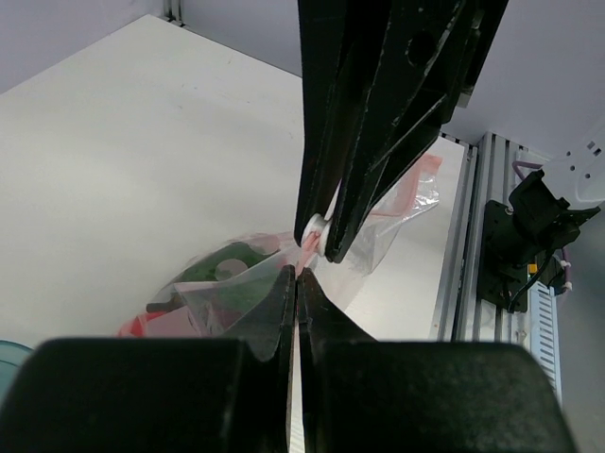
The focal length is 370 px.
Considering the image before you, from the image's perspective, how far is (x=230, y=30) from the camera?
806mm

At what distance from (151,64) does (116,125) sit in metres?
0.177

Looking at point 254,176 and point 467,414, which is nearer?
point 467,414

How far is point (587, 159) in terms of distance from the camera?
401 mm

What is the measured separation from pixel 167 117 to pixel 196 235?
0.237 meters

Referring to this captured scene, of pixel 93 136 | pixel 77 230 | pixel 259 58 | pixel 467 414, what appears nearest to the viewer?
pixel 467 414

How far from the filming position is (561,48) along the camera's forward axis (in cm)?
61.5

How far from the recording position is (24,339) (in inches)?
14.36

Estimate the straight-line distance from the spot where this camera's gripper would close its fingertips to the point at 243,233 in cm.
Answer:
35.2

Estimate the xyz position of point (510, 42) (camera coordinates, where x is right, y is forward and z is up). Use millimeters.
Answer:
(361, 636, 327)

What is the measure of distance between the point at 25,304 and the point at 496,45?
797mm

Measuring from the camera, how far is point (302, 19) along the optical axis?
11.8cm

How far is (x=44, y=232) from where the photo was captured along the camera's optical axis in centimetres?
43.5

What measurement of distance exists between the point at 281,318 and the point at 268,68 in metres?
0.733

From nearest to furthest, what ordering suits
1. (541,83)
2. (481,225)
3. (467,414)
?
1. (467,414)
2. (481,225)
3. (541,83)

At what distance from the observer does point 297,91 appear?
70.9 cm

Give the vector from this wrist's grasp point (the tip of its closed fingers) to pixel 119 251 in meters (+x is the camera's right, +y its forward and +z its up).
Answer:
(-0.220, 0.292, -0.007)

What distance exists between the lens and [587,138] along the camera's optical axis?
400mm

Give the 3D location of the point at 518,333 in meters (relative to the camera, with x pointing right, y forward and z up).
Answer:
(0.285, 0.486, -0.138)

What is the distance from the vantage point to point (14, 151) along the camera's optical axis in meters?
0.493

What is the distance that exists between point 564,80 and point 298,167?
504 millimetres

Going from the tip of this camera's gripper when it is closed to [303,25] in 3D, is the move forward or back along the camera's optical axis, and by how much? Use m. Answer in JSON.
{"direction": "back", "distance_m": 0.030}

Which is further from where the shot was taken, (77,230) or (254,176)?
(254,176)

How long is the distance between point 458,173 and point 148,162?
20.51 inches

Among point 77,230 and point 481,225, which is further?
point 481,225

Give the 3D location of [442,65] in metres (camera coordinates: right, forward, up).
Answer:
(0.049, 0.130, 0.058)

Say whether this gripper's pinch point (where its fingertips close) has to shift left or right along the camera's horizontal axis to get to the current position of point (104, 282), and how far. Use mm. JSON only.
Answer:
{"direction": "left", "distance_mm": 224}
